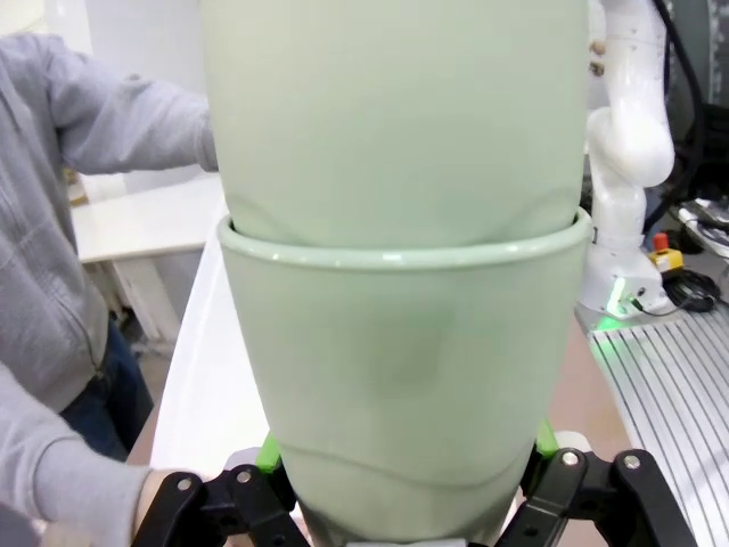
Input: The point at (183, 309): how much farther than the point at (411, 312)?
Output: 2052 mm
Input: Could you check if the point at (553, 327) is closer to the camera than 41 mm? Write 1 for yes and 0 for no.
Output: 0
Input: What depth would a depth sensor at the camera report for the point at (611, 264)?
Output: 716 mm
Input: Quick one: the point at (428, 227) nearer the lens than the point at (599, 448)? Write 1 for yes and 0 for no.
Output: 1
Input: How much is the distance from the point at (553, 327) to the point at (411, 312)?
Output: 30 mm
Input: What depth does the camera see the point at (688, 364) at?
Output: 610 mm
